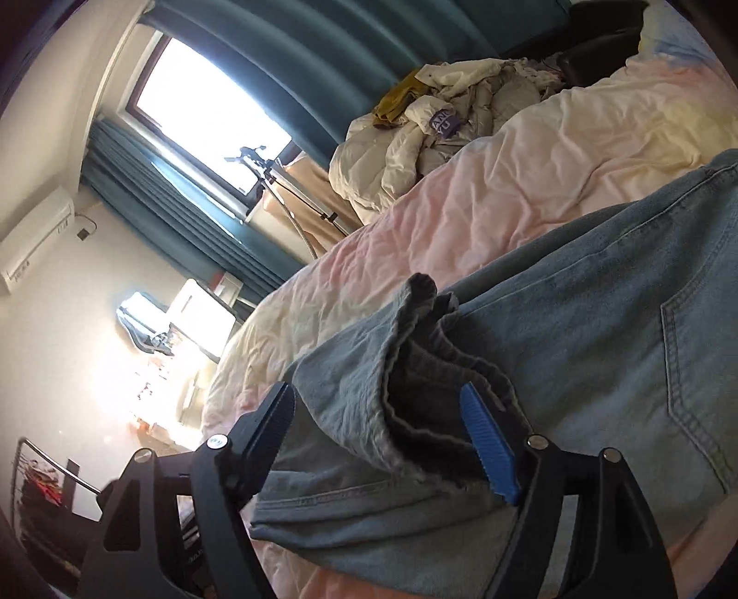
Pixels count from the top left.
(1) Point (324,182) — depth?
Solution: 140.5cm
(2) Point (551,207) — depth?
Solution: 25.9cm
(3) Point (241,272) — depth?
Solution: 178.4cm
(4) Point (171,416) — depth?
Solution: 104.1cm
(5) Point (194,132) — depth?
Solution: 125.1cm
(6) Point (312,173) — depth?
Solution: 136.5cm
